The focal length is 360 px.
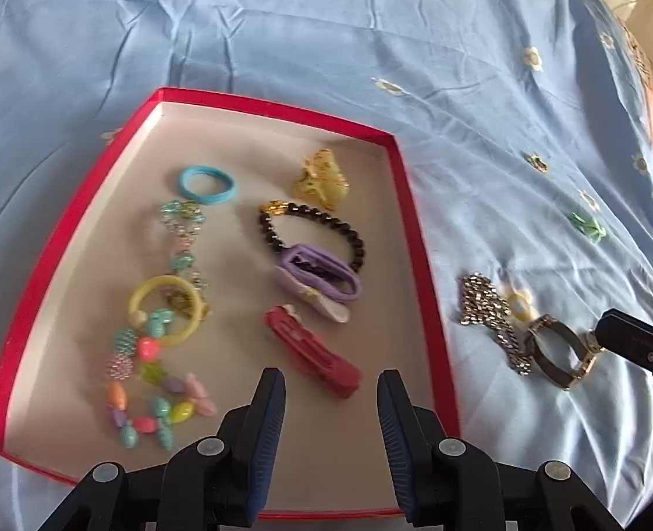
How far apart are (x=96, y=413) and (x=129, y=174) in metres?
0.164

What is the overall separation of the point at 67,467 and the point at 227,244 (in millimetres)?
153

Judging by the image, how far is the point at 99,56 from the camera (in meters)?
0.303

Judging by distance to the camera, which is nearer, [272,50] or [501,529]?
[501,529]

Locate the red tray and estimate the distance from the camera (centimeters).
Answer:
(422, 254), 21.9 centimeters

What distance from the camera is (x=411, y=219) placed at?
9.52 inches

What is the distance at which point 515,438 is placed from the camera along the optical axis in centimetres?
17.1

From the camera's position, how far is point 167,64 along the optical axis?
336mm

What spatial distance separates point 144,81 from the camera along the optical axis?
31.7 cm

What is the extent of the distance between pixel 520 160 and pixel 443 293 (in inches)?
10.06

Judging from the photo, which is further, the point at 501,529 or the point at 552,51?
the point at 552,51

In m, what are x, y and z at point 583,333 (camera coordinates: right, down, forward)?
(0.223, 0.055, 0.249)

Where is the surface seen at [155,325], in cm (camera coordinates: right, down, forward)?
(-8.2, 2.7, 15.6)

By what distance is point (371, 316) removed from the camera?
8.10 inches

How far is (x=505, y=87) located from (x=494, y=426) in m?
0.535

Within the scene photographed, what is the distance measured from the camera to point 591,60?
519 millimetres

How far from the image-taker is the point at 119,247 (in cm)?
18.6

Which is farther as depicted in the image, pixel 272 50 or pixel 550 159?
pixel 550 159
